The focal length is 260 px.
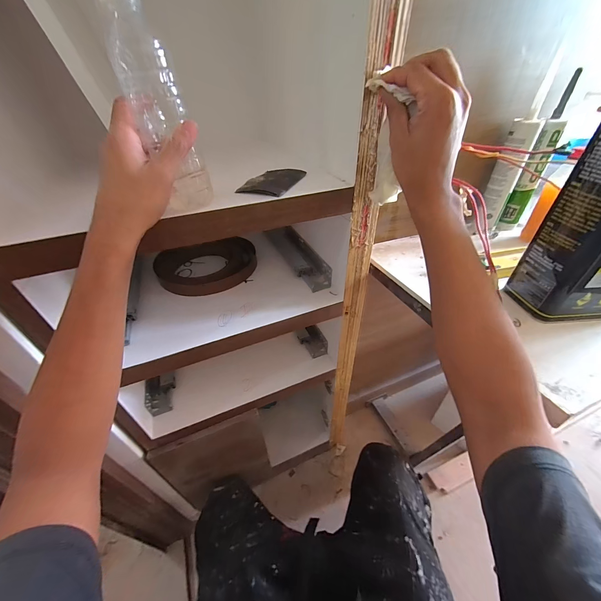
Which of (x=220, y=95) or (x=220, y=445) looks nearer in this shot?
(x=220, y=95)

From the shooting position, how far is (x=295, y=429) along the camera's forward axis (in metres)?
1.102

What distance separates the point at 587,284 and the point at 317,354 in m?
0.505

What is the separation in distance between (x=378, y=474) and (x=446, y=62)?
74.3cm

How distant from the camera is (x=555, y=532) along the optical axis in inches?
7.40

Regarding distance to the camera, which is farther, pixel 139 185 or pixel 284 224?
pixel 284 224

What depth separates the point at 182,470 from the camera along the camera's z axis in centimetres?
63.2

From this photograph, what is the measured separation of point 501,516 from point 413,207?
301 millimetres

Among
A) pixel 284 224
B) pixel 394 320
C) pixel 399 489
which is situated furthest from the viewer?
pixel 394 320

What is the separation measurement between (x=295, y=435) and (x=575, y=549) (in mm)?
1019

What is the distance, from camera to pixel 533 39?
1.447 feet

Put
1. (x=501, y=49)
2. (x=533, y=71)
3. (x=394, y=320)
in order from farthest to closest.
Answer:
(x=394, y=320) > (x=533, y=71) > (x=501, y=49)

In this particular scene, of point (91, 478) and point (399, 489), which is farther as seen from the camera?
point (399, 489)

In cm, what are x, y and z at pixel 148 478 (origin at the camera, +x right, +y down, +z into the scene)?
(-32.8, 38.4, 57.2)

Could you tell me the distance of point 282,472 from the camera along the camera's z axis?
0.907 metres

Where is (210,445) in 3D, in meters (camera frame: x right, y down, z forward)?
(-0.206, 0.332, 0.607)

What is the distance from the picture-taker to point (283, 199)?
35.3 centimetres

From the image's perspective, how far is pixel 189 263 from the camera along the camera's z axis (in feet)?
2.083

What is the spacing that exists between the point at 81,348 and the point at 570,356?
0.558m

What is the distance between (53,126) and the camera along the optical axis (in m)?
0.480

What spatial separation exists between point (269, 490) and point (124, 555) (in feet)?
1.446

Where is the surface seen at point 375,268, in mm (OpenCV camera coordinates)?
(146, -62, 518)

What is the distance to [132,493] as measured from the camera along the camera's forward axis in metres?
0.553
